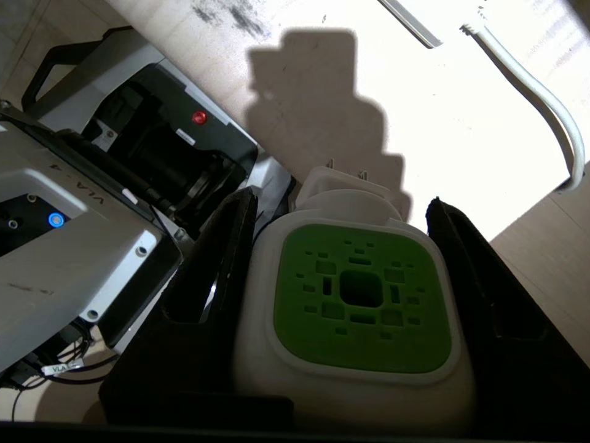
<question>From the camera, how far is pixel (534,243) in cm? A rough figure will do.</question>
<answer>Approx. 107 cm</answer>
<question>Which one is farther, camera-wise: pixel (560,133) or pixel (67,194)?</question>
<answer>Pixel (67,194)</answer>
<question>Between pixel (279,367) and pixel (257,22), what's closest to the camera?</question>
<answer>Pixel (279,367)</answer>
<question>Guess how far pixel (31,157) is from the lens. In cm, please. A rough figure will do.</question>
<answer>Approx. 37 cm</answer>
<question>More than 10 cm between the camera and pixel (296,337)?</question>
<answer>No</answer>
